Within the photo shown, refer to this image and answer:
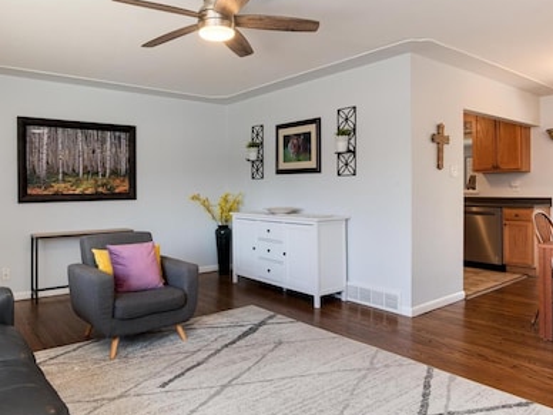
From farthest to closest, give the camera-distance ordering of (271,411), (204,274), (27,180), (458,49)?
(204,274), (27,180), (458,49), (271,411)

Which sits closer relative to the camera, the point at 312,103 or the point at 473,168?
the point at 312,103

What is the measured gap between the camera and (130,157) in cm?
529

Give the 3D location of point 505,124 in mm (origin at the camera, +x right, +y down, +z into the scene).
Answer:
(3033, -1106, 5950)

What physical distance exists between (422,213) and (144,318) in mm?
2596

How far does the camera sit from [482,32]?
345cm

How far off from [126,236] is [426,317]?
2685mm

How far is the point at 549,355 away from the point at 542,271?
0.62m

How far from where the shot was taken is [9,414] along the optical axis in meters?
1.44

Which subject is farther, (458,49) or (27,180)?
(27,180)

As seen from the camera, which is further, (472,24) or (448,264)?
(448,264)

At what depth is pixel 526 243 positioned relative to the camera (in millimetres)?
5833

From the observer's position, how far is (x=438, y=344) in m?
3.31

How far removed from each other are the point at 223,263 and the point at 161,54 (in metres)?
2.91

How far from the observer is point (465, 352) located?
3.14 m

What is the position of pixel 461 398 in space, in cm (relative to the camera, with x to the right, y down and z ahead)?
(99, 103, 246)

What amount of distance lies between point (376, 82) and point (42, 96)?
3.52m

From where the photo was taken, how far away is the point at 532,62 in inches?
169

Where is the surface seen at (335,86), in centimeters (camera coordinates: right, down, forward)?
(62, -129, 466)

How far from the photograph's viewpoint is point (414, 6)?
9.66ft

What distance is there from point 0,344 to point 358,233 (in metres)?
3.30

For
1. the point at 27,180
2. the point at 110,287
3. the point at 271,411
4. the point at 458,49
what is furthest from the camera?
the point at 27,180

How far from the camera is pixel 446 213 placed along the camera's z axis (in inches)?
174
